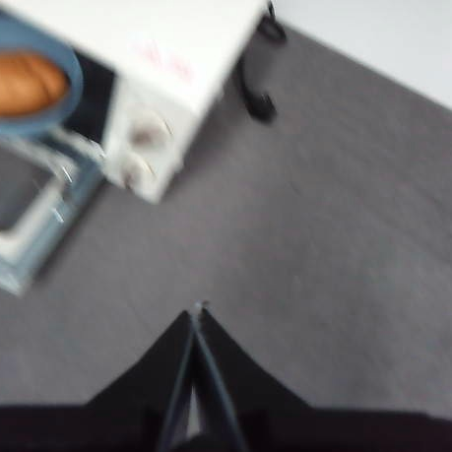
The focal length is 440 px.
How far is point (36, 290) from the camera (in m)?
0.453
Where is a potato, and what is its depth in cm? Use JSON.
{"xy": [10, 84], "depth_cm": 36.8}
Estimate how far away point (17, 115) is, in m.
0.380
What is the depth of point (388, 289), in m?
0.583
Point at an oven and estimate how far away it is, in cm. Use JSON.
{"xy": [161, 58], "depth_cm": 34.4}
